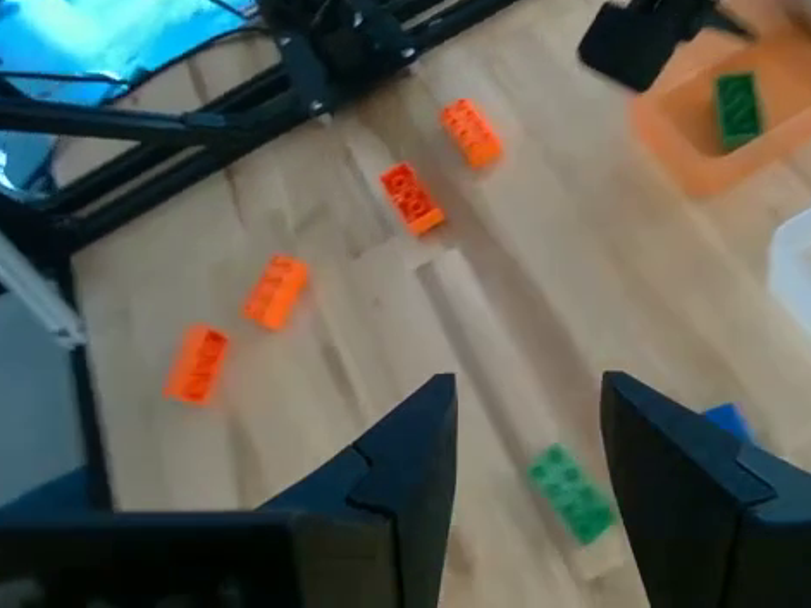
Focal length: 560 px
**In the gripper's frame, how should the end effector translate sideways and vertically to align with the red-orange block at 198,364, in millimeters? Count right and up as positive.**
-253, -162

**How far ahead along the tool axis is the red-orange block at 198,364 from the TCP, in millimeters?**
325

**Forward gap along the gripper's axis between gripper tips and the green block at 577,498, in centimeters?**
22.1

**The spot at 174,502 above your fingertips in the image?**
no

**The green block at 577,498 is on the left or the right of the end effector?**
right

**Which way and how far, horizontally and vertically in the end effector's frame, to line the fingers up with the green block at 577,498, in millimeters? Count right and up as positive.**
55, -213

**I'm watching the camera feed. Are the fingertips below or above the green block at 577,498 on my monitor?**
above

